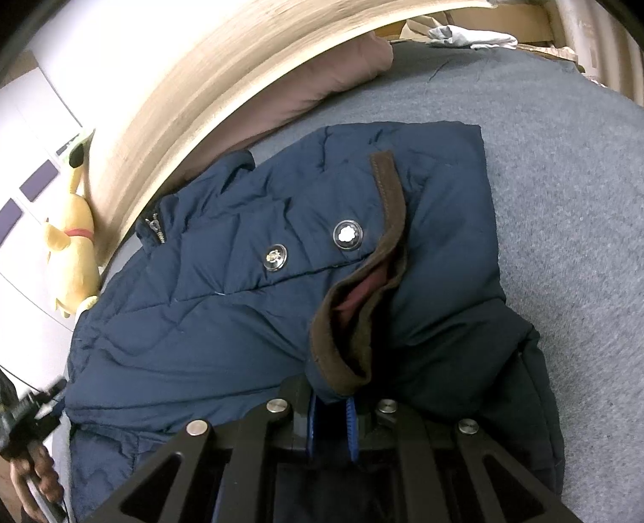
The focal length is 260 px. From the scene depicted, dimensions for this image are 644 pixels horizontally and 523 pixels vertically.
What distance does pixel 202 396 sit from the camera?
0.427 ft

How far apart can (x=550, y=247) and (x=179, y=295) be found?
237 millimetres

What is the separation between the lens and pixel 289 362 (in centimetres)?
12.9

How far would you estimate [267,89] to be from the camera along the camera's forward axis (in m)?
0.384

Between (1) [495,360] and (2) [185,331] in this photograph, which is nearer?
(1) [495,360]

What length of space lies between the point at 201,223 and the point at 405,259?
0.565 ft

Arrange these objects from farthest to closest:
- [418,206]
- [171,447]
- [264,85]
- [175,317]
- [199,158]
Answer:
[199,158]
[264,85]
[175,317]
[418,206]
[171,447]

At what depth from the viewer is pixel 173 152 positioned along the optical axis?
0.419m

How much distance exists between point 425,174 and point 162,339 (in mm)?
208

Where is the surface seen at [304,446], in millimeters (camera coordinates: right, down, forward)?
(-6, 53, 62)

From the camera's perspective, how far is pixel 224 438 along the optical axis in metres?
0.063

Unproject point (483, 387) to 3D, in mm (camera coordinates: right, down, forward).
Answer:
(63, 47, 79)

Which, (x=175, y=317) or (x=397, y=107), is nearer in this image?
(x=175, y=317)

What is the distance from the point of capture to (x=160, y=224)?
22.0cm

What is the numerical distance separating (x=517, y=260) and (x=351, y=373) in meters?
0.094

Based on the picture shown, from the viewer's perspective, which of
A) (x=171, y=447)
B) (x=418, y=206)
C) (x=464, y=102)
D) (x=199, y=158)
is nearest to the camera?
(x=171, y=447)

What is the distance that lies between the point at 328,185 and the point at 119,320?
8.53 inches

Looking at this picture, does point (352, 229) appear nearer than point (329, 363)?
No

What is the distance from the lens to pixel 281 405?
0.078 metres

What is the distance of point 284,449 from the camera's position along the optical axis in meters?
0.061

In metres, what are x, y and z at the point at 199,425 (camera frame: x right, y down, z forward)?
(-0.039, 0.050, 0.064)

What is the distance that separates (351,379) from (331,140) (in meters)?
0.168

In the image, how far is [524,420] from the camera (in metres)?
0.063
